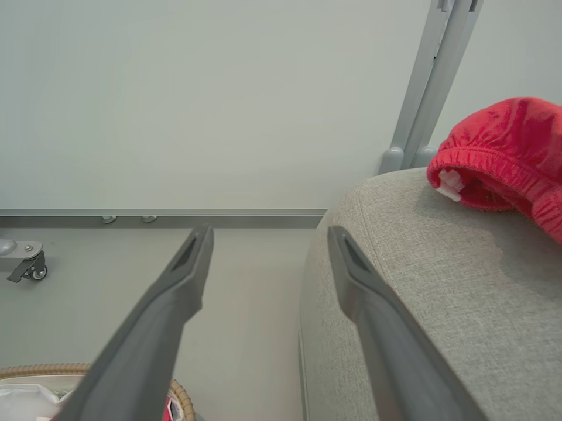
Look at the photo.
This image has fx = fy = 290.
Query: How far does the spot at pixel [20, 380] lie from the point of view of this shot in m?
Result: Around 0.308 m
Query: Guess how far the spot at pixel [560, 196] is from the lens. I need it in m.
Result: Around 0.158 m
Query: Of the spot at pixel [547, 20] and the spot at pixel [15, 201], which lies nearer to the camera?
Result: The spot at pixel [547, 20]
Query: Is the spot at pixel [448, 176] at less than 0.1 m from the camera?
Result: No
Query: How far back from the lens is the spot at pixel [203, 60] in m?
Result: Around 0.458 m
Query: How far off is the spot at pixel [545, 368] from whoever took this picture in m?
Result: Around 0.151 m
